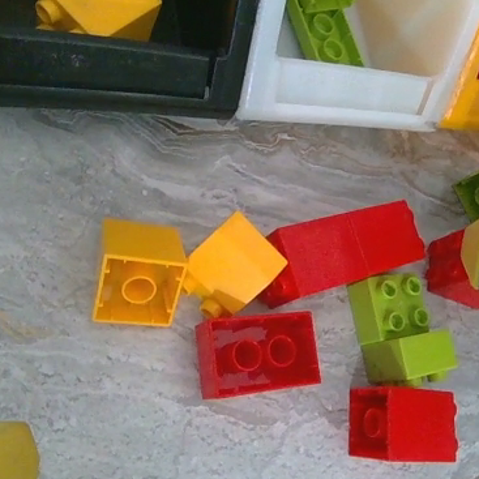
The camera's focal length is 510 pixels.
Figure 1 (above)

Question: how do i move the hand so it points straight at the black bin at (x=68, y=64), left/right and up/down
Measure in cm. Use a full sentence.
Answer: Pointing the fingers straight at the black bin at (x=68, y=64) calls for a shift of 8.3 cm left and 5.5 cm up.

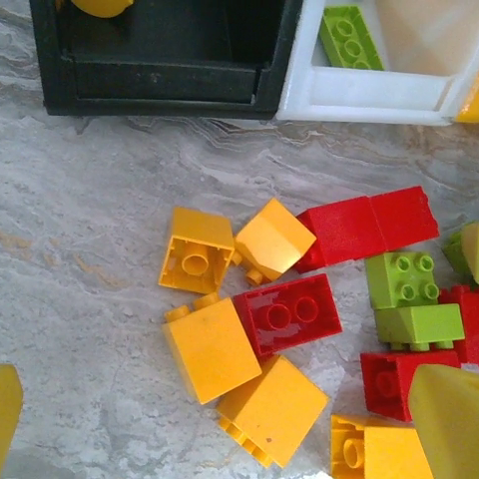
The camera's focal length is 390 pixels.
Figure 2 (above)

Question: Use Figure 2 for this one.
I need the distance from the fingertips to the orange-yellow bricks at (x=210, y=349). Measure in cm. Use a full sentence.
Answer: The orange-yellow bricks at (x=210, y=349) sit 8.5 cm from the gripper's fingertips.

